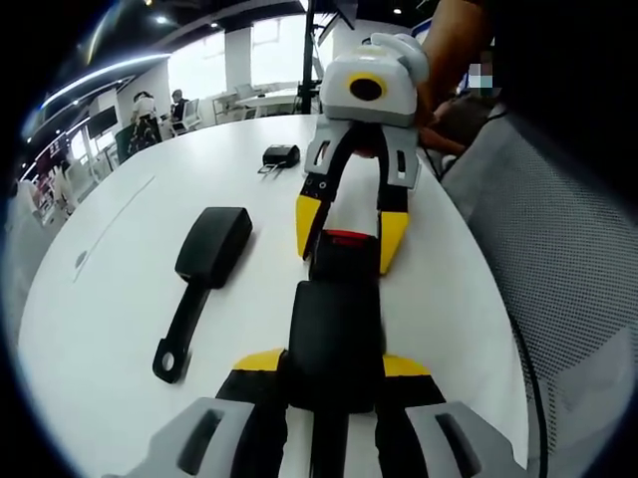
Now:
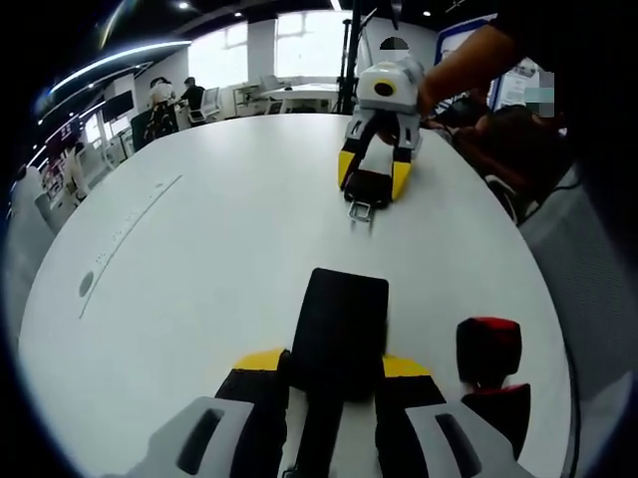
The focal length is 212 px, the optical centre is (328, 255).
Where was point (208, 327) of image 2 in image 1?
[152, 258]
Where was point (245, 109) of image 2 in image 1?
[225, 117]
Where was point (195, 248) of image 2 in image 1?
[156, 218]
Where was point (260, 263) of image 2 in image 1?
[191, 219]
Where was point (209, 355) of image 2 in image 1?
[149, 273]
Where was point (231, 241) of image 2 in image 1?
[178, 210]
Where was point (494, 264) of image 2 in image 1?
hidden
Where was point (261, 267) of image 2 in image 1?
[191, 221]
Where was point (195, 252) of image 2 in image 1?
[155, 220]
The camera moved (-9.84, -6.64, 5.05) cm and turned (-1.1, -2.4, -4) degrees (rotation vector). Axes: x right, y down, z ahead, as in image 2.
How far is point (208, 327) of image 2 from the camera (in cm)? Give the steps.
Same point in image 1: (152, 258)
Lens distortion: too large to triangulate
Estimated depth ≈ 13.3 cm
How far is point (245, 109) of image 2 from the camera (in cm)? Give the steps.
Same point in image 1: (225, 117)
Lens distortion: too large to triangulate
Estimated depth ≈ 306.6 cm
